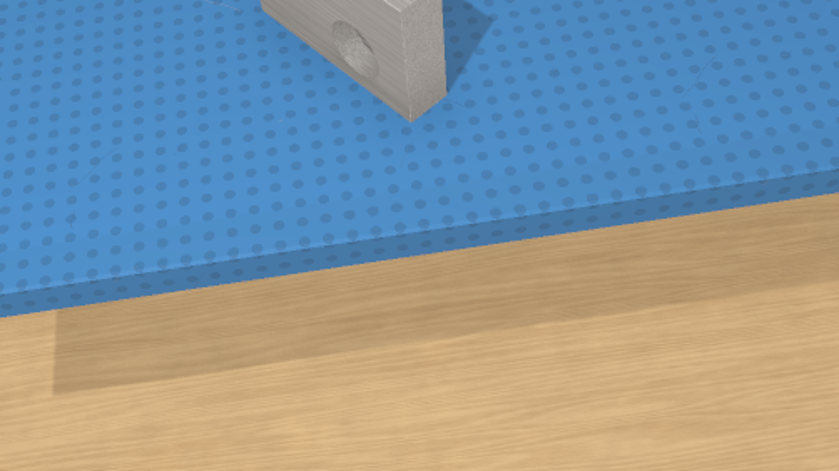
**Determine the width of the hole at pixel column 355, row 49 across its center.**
2 in

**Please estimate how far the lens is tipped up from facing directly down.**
34 degrees

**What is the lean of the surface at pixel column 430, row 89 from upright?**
0 degrees

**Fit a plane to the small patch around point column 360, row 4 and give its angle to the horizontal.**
90 degrees

